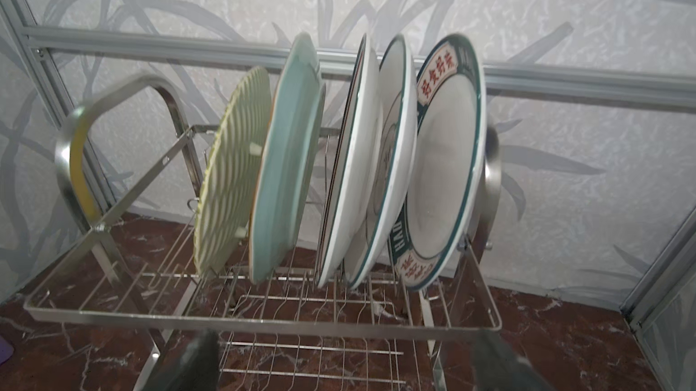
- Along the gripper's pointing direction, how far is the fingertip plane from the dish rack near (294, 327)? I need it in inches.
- It's 2.6 inches.
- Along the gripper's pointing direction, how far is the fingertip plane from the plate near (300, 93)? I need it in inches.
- It's 5.1 inches.
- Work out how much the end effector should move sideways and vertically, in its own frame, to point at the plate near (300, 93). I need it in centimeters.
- To line the gripper up with the plate near (300, 93) in its own frame, it should move 2.4 centimeters to the left and 4.0 centimeters up.
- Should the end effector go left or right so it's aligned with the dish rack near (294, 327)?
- Left, no doubt.
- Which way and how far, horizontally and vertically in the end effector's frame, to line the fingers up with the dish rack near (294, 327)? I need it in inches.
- Aligning the claw with the dish rack near (294, 327) in the end effector's frame takes 1.1 inches to the left and 3.1 inches down.
